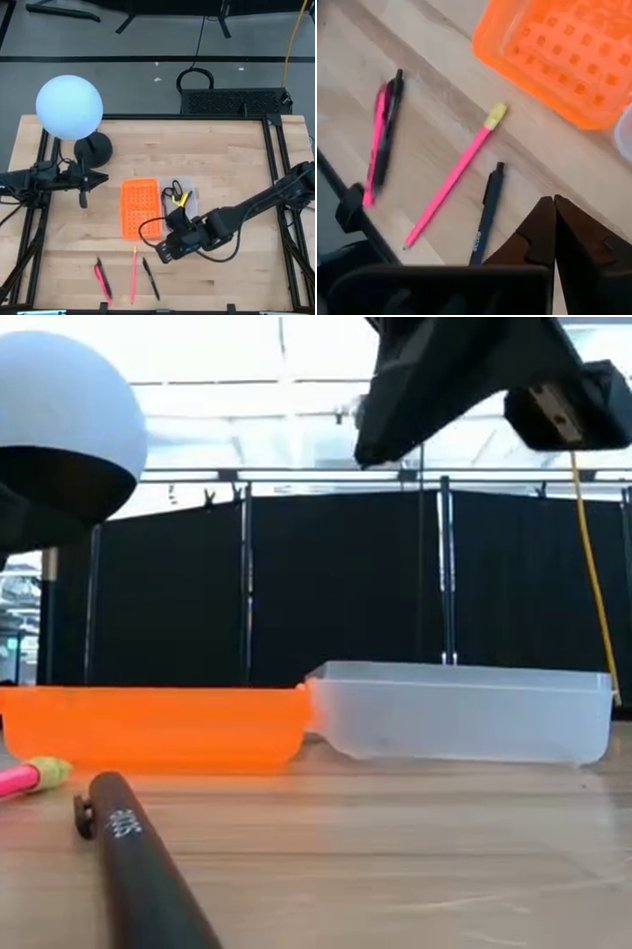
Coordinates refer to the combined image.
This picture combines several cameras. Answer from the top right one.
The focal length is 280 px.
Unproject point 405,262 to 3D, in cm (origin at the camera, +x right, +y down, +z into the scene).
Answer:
(-7.0, 11.0, 31.0)

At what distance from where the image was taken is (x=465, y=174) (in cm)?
26.9

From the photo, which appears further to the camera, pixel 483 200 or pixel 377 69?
pixel 377 69

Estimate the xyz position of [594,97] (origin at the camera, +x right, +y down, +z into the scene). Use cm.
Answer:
(9.0, -4.5, 20.1)

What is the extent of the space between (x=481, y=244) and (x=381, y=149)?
0.502 feet

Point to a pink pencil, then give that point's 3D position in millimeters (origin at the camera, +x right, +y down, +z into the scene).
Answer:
(452, 175), at (-19, 17, 273)

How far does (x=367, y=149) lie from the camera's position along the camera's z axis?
0.34 meters

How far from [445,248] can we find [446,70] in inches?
6.77

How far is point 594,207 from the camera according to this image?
7.94 inches

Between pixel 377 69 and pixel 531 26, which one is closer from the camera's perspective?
pixel 531 26

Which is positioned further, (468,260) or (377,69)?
(377,69)

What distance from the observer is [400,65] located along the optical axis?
0.32 metres

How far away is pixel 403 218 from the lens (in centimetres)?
31.2

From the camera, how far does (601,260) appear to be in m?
0.06

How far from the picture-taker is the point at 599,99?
0.20 meters

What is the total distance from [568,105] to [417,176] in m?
0.17

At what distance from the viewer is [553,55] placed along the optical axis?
0.22 meters

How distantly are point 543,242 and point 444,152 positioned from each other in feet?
0.73
